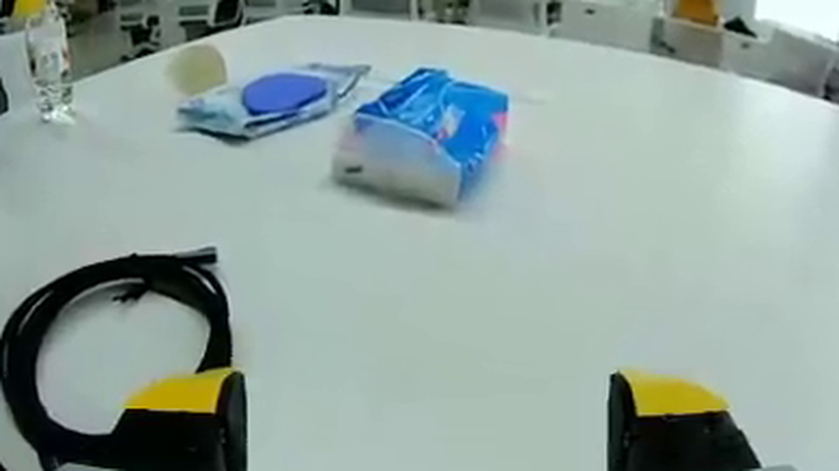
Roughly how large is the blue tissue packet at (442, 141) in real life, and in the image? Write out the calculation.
Physical size: about 11.0 cm
Edges: (356, 113), (490, 158)
Size in pixels = sqrt((490 - 356)^2 + (158 - 113)^2) = 141 px
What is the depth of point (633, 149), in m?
0.428
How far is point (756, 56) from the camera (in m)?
2.128
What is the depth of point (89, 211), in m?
0.288
